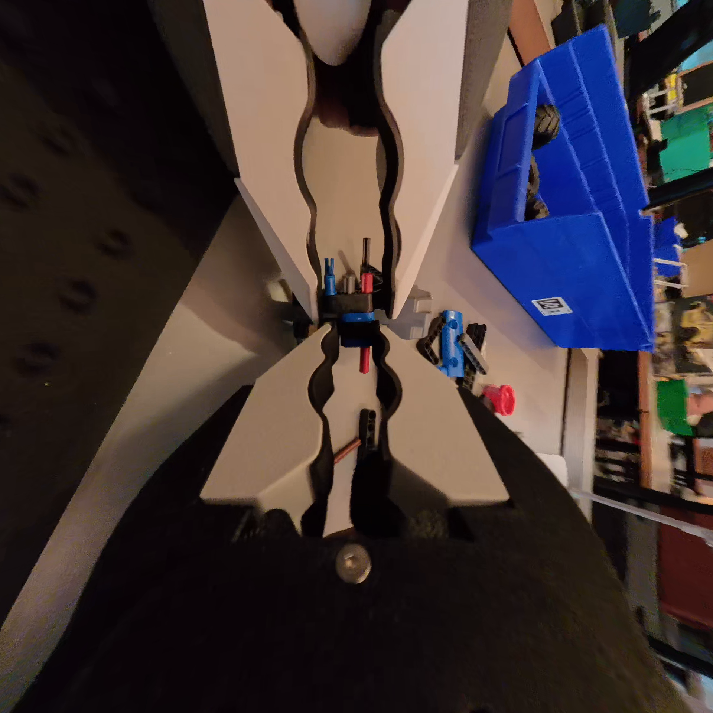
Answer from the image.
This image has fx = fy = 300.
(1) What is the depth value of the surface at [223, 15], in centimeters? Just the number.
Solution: 7.9
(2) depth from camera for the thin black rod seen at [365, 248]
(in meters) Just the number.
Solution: 0.181
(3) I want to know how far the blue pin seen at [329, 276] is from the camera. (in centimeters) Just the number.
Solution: 13.4
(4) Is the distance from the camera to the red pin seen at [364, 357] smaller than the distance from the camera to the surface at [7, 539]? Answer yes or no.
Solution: no
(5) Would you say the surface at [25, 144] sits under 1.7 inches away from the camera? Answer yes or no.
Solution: no
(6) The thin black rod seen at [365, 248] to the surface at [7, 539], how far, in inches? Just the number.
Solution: 7.3
